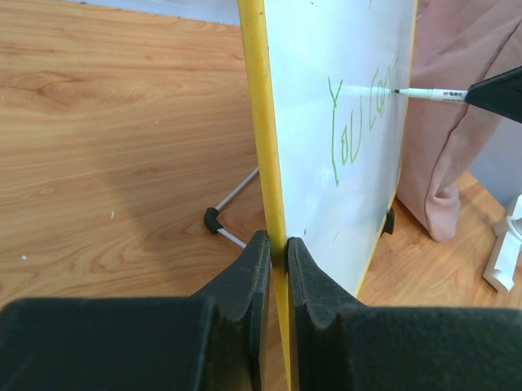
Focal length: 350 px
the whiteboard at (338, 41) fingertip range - 4 inches
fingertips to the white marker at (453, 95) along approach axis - 7 inches
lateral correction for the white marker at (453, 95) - right: 6 inches
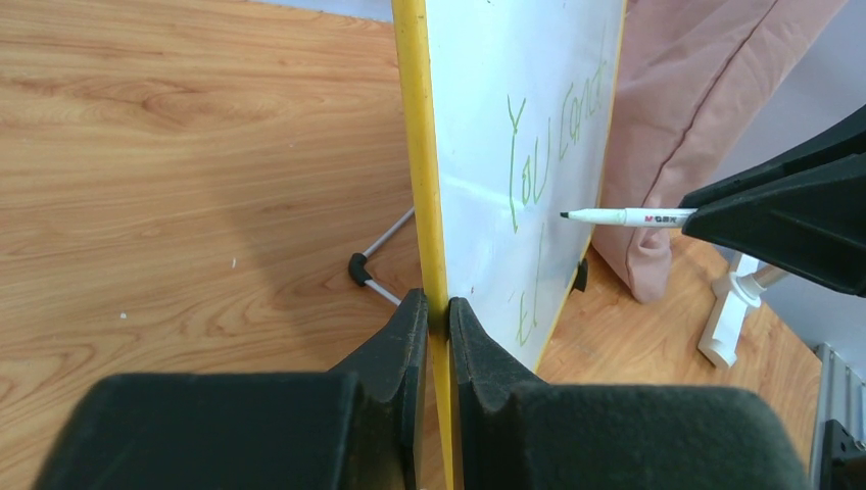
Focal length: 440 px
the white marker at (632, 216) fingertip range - 5 inches
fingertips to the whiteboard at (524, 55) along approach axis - 3 inches
